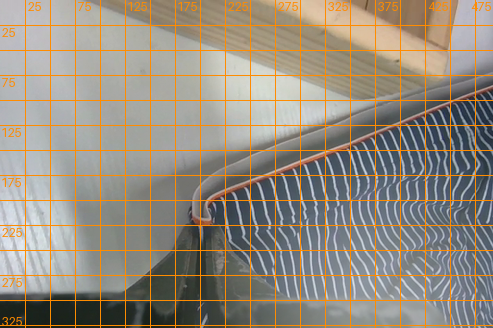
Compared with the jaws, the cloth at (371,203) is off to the right.
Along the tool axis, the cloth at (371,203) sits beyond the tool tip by 4.4 centimetres.
